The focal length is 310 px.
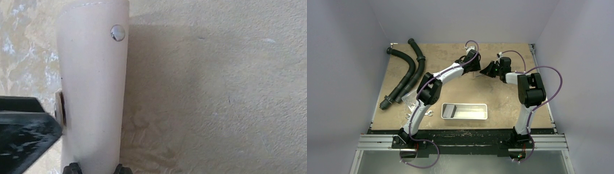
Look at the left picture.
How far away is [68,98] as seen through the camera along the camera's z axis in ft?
0.44

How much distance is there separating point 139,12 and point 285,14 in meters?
0.08

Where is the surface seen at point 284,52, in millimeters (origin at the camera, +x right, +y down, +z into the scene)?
(54, -14, 139)

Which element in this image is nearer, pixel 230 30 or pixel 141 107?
pixel 230 30

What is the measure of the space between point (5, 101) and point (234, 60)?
108 millimetres

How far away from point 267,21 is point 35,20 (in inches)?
6.96

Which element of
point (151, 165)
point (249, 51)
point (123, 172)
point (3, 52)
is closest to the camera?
point (123, 172)

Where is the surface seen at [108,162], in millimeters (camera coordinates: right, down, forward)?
(-20, 33, 129)

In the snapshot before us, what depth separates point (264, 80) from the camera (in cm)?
14.3

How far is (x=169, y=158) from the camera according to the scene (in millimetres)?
167

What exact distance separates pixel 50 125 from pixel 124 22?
55 millimetres

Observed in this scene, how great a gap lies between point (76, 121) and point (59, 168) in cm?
10.6

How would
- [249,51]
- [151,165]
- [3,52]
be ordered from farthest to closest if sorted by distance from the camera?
1. [3,52]
2. [151,165]
3. [249,51]

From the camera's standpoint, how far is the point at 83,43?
13.0 cm

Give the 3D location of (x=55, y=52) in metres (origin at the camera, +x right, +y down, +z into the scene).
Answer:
(-0.074, -0.026, 0.225)

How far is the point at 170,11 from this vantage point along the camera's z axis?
17.1cm

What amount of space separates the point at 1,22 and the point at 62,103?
173 mm

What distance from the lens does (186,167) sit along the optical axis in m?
0.16

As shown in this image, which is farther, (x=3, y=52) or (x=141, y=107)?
(x=3, y=52)

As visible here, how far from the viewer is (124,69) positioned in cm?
13.5

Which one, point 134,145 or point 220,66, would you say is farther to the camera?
point 134,145

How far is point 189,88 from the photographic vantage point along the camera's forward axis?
163 mm

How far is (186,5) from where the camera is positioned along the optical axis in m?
0.17
